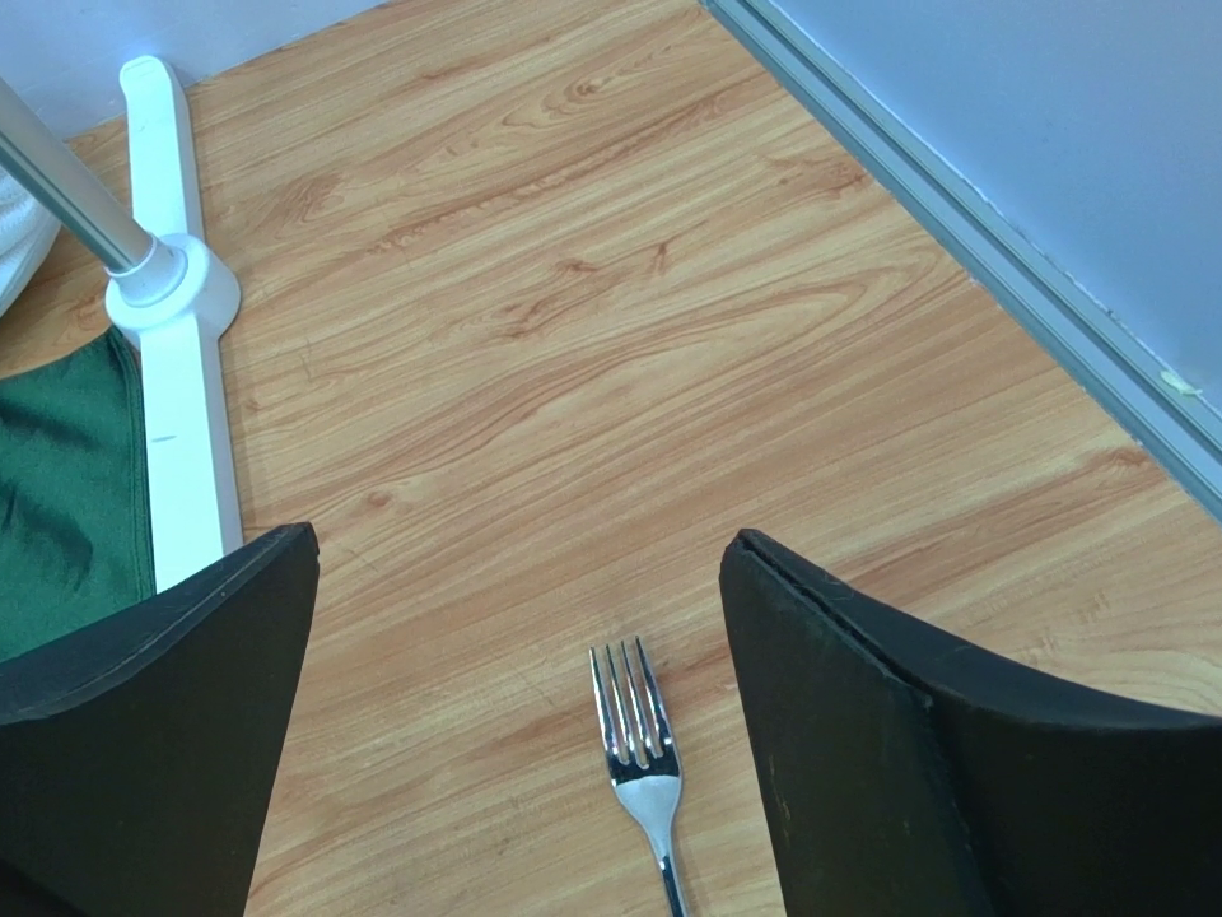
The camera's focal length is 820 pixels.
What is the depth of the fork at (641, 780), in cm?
26.5
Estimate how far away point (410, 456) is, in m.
0.343
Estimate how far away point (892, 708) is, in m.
0.080
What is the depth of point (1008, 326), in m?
0.323
